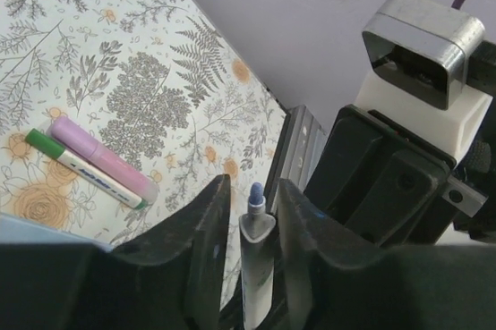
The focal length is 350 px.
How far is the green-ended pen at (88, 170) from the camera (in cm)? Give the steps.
Actual span ≈ 12.5 cm
Endpoints: (28, 133), (145, 206)
Apparent span = √((145 − 28)² + (206 − 133)²) = 138 px
Depth = focal length × actual span / apparent span = 350 × 12.5 / 138 = 31.7 cm
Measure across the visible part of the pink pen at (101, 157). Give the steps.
Actual span ≈ 12.2 cm
Endpoints: (54, 122), (156, 198)
Apparent span = √((156 − 54)² + (198 − 122)²) = 127 px
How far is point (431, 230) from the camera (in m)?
0.177
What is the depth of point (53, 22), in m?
0.344
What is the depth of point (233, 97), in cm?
53.5
